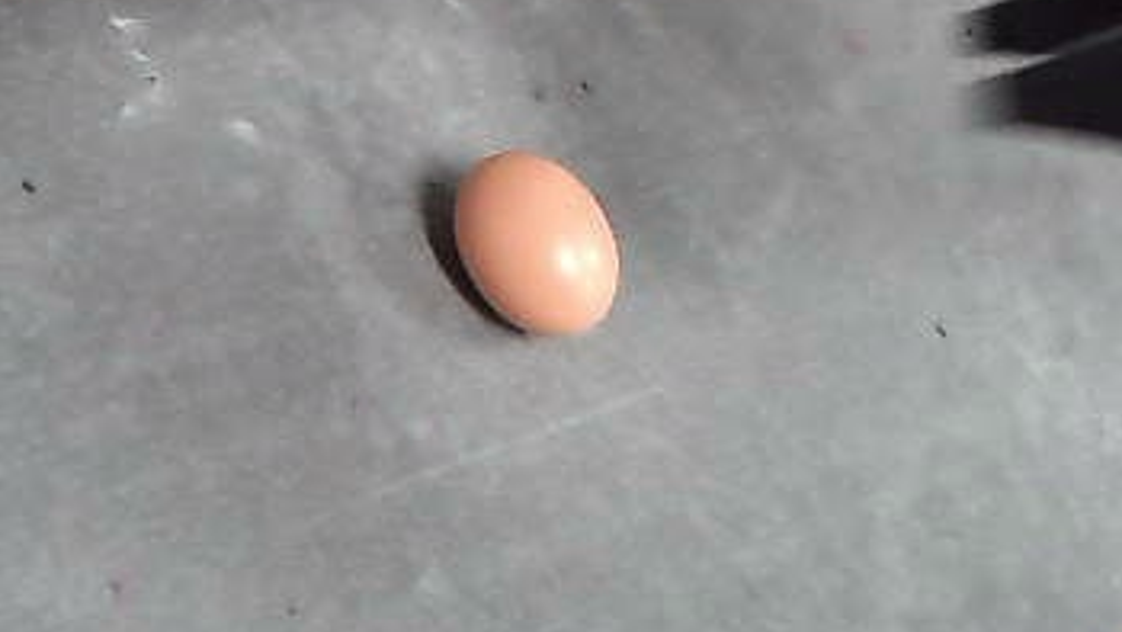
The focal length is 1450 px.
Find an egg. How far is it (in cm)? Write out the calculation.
Location: (540, 242)
Edge pixels: (536, 155), (536, 335)
Apparent span = 335 - 155 = 180 px
Physical span ~ 5.5 cm
Depth = focal length * physical span / apparent span = 1450 * 5.5 / 180 = 44.3 cm
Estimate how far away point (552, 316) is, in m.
0.432
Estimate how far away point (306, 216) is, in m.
0.423
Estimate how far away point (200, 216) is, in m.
0.404
